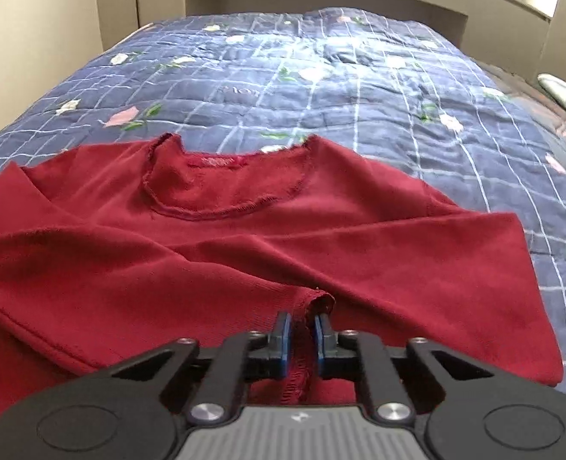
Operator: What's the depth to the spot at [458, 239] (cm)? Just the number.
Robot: 20.7
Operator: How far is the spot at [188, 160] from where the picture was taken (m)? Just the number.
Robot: 0.303
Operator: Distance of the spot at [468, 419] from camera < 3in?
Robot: yes
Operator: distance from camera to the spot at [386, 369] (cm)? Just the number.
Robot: 7.1
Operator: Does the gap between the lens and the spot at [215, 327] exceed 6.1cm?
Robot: yes
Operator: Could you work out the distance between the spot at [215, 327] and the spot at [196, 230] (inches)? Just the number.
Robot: 4.2
